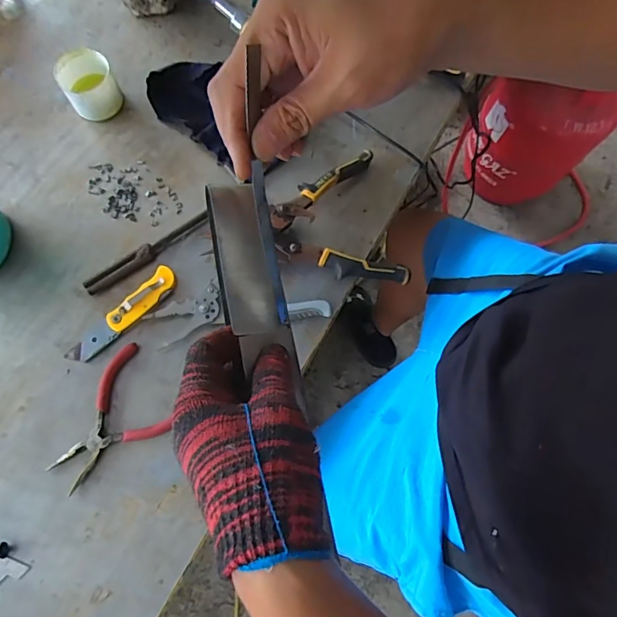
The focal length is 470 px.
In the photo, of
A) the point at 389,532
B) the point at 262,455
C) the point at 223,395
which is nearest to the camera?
the point at 262,455

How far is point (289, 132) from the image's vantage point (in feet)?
0.85

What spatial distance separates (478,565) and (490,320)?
0.23 meters

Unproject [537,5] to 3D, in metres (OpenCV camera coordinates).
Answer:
(0.131, -0.173, 0.268)

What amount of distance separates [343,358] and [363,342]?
13.1cm

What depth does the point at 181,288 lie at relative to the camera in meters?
0.54

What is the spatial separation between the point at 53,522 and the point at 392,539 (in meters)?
0.34

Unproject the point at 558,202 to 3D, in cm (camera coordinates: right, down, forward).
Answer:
(78.4, -33.3, 146.7)

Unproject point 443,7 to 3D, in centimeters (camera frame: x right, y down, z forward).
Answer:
(7.1, -15.8, 24.5)

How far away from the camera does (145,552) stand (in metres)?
0.47

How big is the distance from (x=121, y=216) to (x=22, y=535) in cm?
36.0

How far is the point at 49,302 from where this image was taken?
53.7 centimetres

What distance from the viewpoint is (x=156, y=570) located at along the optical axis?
0.46 meters

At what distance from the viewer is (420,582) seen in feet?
1.40

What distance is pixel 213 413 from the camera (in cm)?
25.1

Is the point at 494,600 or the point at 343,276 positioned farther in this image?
the point at 343,276

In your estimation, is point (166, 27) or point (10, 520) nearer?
point (10, 520)

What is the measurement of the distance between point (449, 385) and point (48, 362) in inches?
17.00

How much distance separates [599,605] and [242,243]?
0.983 ft

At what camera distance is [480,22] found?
26.3 cm

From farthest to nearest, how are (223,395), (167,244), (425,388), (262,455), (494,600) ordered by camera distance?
(167,244)
(425,388)
(494,600)
(223,395)
(262,455)

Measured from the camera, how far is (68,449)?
1.590 ft
